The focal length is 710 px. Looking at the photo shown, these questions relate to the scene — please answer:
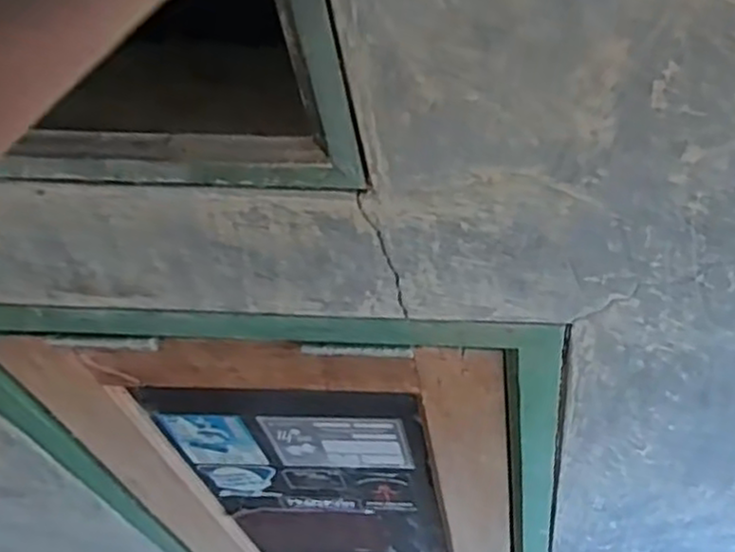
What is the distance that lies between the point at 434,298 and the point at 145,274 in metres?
0.182

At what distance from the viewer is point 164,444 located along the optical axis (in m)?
0.686

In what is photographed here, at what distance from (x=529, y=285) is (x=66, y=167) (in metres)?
0.263

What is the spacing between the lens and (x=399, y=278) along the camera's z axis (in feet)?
1.482

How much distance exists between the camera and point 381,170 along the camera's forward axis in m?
0.391

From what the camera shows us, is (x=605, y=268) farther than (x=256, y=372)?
No

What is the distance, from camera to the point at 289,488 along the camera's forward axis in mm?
737

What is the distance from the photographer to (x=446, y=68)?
1.114 feet

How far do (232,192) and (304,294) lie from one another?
0.086 metres

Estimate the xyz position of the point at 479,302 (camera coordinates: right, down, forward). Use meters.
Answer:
(0.073, 0.017, 0.454)

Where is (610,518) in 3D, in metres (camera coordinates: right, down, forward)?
(0.243, 0.243, 0.658)

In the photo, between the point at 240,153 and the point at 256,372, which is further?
the point at 256,372

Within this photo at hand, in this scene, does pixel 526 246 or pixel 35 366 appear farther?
pixel 35 366

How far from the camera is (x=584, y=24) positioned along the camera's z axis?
0.311 metres

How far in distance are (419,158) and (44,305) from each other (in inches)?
11.74

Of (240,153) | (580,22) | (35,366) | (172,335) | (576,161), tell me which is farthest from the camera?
(35,366)

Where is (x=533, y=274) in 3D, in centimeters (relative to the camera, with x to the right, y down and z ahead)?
(10.2, -0.1, 42.6)

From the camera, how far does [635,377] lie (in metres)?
0.484

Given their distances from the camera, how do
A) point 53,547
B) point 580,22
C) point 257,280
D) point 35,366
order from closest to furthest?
point 580,22
point 257,280
point 35,366
point 53,547

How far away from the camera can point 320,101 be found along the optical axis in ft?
1.220

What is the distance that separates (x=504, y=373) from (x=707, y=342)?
0.506 feet

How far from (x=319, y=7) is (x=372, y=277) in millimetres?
169

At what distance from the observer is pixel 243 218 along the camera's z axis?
43.8 centimetres
